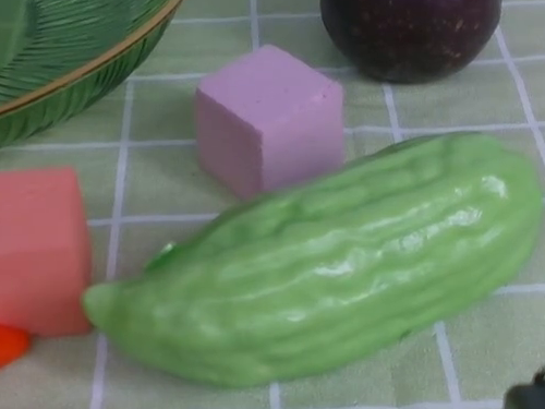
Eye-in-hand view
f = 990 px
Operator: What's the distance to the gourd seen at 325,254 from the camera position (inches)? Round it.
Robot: I'd estimate 10 in.
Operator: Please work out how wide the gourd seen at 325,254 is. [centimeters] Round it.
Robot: About 5 cm, judging by the image.
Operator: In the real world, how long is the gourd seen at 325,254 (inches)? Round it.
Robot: It measures roughly 5 in.
